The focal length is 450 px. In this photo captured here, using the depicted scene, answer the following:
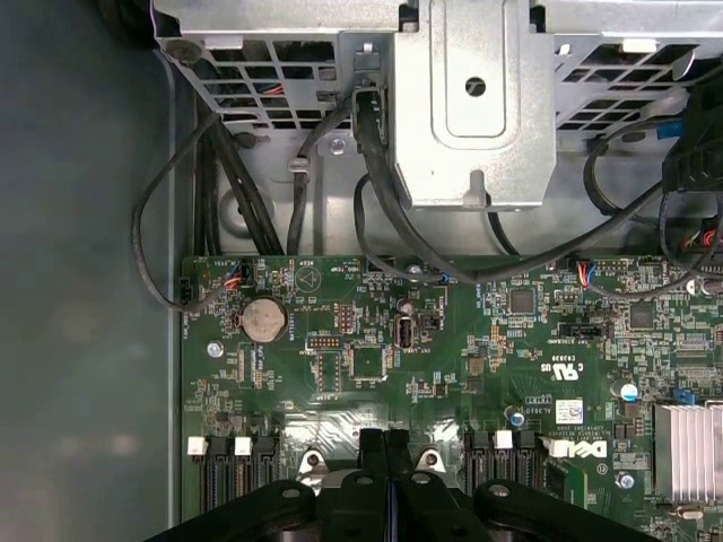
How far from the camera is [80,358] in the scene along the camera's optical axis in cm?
13.8

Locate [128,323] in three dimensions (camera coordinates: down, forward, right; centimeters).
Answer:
(1.8, 16.8, -8.7)

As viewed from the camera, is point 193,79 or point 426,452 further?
point 426,452

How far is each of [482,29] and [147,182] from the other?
5.45 inches

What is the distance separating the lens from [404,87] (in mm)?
133

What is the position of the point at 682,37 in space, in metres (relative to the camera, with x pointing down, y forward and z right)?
(-0.075, 0.139, 0.102)

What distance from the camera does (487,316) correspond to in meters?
0.214

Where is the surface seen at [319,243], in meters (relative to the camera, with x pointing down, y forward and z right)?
(-0.017, 0.228, -0.020)

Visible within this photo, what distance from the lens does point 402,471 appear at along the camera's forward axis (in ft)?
0.398

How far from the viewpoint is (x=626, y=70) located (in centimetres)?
15.9

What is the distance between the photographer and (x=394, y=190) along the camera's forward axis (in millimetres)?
146

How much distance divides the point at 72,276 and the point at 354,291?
11.6 cm

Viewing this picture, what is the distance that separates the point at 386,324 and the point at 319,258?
0.045 meters

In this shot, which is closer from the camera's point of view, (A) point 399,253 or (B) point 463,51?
(B) point 463,51

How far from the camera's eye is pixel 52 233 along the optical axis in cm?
12.4

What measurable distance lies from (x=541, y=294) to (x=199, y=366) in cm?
16.7

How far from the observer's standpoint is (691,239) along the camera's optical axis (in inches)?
8.34

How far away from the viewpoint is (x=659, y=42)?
14.1cm

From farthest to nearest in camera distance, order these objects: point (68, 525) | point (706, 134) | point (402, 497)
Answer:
point (706, 134) → point (68, 525) → point (402, 497)

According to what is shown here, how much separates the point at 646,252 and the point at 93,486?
0.860 ft

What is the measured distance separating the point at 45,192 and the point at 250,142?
120 millimetres

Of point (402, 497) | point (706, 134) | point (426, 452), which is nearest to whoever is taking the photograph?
point (402, 497)

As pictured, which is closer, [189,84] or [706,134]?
[706,134]
